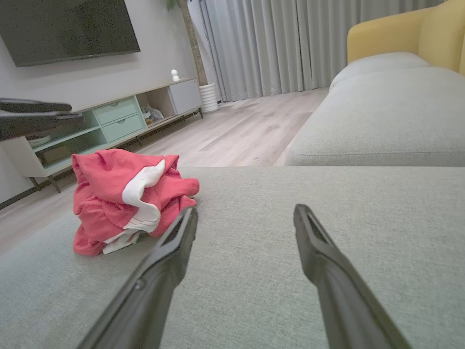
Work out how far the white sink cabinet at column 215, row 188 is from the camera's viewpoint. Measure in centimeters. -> white sink cabinet not visible
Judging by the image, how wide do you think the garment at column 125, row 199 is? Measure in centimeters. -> 11.4
